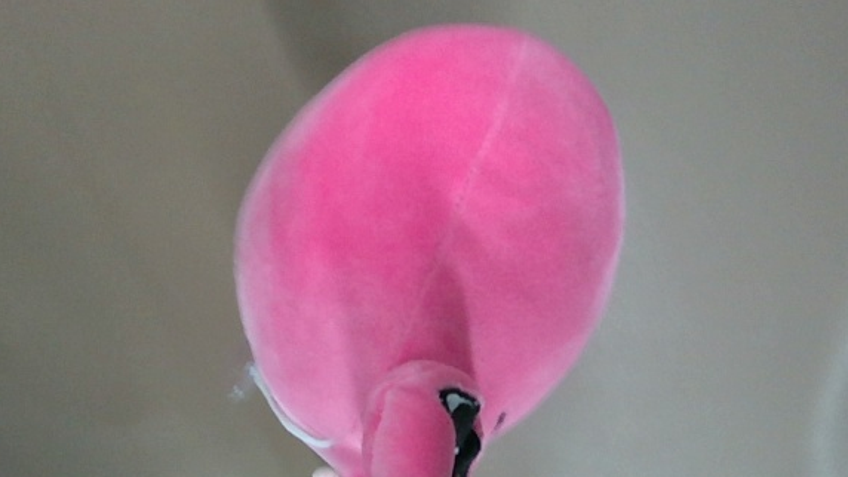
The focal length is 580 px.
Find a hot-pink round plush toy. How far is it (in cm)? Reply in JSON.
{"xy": [432, 218], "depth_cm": 17.1}
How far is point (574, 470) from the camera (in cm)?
64.0
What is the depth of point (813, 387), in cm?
53.6
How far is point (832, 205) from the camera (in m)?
0.427
